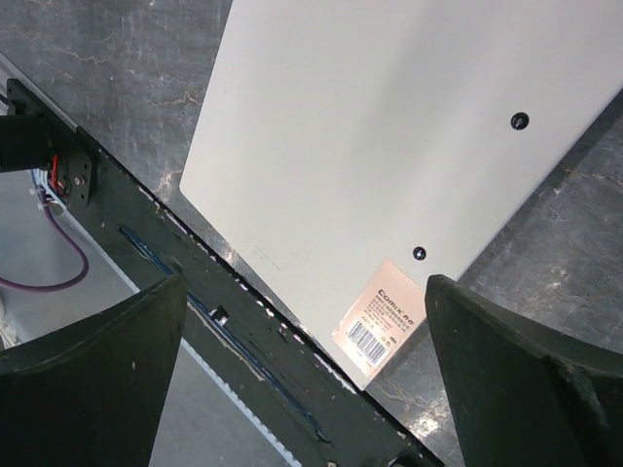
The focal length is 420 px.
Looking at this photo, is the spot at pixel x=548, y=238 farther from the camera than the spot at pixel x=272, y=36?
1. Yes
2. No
2

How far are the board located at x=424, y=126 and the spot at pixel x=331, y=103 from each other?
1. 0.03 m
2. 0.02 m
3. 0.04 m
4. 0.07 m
4

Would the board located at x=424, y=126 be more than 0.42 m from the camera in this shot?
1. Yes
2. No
2

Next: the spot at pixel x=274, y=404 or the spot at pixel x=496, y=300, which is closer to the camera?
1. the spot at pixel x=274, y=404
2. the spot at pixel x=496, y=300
2

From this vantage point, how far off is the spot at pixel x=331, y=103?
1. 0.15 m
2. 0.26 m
2

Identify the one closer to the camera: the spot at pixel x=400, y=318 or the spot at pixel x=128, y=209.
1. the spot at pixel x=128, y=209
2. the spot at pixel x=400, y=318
2

